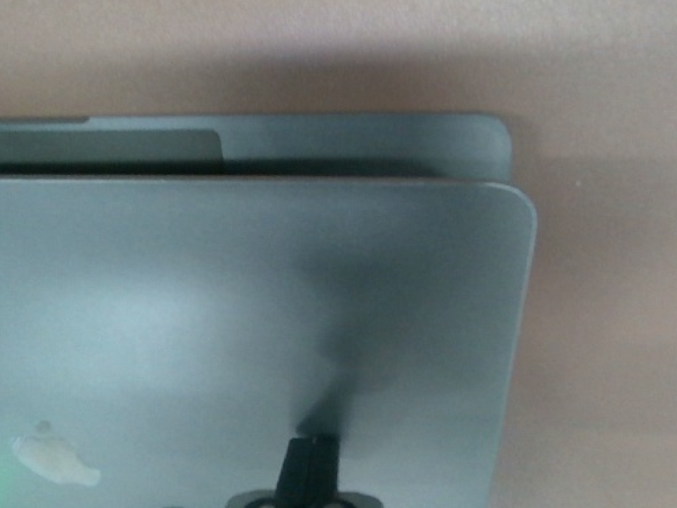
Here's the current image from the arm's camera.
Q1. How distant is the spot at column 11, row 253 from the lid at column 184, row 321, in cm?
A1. 5.3cm

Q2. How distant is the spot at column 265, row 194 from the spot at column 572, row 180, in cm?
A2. 8.9cm

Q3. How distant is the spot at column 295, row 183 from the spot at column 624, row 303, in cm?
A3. 11.2cm

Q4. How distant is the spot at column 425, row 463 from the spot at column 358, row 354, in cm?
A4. 4.4cm

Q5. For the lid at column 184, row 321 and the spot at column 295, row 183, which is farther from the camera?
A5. The lid at column 184, row 321

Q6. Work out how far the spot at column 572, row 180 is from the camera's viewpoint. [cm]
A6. 15.4cm

